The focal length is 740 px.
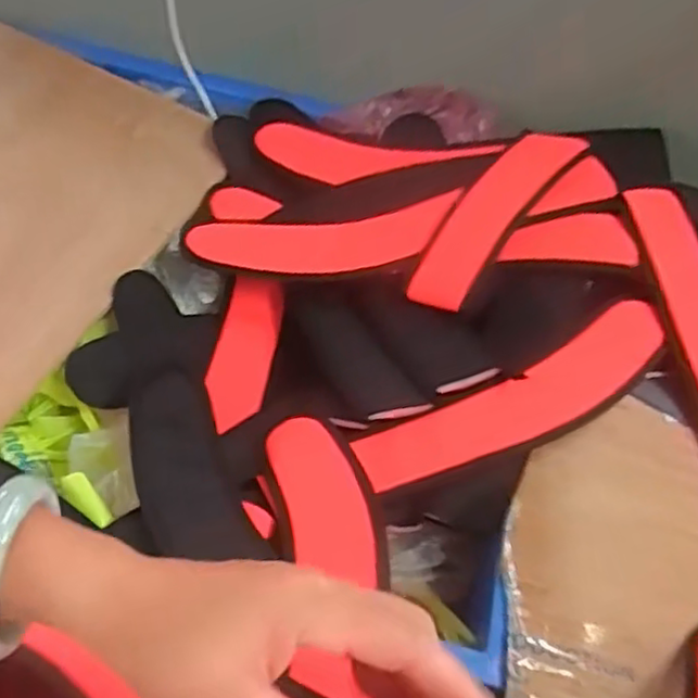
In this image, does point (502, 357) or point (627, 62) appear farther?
point (627, 62)

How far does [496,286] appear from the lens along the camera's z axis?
0.77 m

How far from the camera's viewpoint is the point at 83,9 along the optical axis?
0.95 meters

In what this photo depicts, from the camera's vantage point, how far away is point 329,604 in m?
0.24

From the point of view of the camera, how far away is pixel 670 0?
87.6 cm

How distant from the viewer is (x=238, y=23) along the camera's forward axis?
0.96 meters

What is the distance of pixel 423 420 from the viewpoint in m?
0.69

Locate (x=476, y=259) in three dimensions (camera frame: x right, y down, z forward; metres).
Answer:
(0.118, -0.082, 0.777)

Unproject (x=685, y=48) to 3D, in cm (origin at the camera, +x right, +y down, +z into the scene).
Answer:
(34.9, -31.3, 93.1)

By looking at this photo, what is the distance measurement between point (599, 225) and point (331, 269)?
26.6cm

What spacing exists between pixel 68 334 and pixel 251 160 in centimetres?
29.9

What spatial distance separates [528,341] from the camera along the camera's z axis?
757mm

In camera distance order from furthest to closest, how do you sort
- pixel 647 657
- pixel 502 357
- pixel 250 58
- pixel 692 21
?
pixel 250 58 → pixel 692 21 → pixel 502 357 → pixel 647 657

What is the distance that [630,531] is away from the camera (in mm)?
650

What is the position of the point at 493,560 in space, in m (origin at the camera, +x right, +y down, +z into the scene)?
(0.119, 0.180, 0.633)

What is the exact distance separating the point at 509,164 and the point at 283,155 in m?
0.24

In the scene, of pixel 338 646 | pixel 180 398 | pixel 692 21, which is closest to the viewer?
pixel 338 646

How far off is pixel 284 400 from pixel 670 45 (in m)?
0.58

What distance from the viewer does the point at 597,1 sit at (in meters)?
0.87

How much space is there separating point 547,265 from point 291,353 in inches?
10.36

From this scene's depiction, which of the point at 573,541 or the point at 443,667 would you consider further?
the point at 573,541

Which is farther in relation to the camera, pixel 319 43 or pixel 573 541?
pixel 319 43

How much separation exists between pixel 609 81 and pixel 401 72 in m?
0.23
